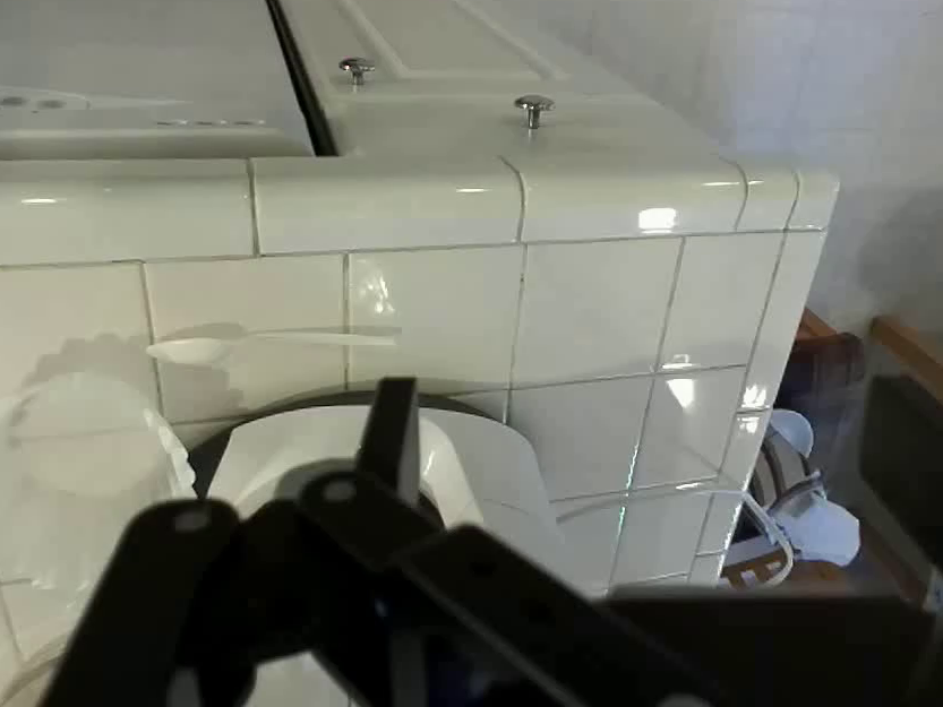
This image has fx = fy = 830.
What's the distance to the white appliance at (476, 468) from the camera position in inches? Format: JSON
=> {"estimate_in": 19.3}
